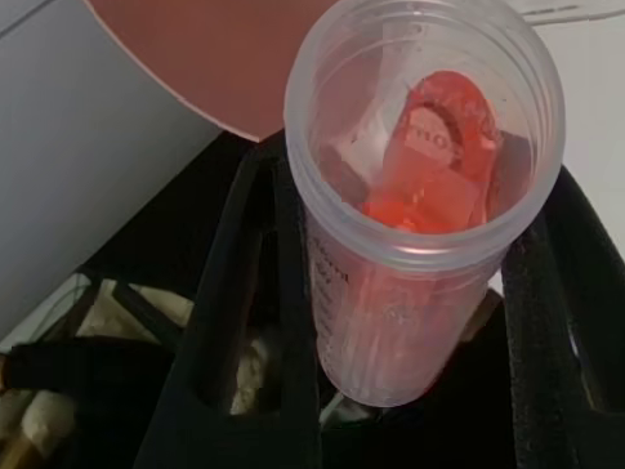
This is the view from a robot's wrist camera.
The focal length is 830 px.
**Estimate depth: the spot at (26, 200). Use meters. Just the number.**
0.590

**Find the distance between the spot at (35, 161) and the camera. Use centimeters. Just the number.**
56.2

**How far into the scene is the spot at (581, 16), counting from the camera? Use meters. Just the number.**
0.264

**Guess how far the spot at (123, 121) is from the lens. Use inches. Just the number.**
25.1

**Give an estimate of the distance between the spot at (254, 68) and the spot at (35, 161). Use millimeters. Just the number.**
310

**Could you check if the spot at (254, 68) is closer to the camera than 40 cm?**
Yes

